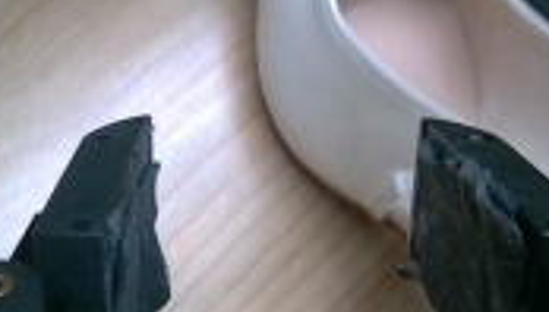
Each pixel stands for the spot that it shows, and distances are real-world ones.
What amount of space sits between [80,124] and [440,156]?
0.364 ft

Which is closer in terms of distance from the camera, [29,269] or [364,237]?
[29,269]

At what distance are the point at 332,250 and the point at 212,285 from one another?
0.04 meters

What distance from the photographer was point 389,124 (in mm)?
177

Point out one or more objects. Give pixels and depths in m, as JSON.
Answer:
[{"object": "shoe", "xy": [370, 83], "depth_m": 0.176}]

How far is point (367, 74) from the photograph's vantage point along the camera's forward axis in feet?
0.57

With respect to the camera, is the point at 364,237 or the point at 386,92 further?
the point at 364,237

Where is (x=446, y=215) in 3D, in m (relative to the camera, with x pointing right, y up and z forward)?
(0.024, -0.009, 0.099)

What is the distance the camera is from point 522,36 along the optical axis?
196 mm

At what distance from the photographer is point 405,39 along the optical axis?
21.5 centimetres

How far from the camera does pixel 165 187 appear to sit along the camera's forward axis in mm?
183

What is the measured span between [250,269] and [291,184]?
0.03 meters

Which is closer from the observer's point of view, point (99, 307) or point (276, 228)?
point (99, 307)

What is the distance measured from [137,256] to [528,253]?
0.159 feet

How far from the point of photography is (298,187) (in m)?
0.20

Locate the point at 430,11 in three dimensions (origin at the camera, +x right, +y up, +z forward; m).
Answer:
(0.048, 0.045, 0.218)

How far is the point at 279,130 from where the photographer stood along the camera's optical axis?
0.665 ft

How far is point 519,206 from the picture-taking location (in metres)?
0.08
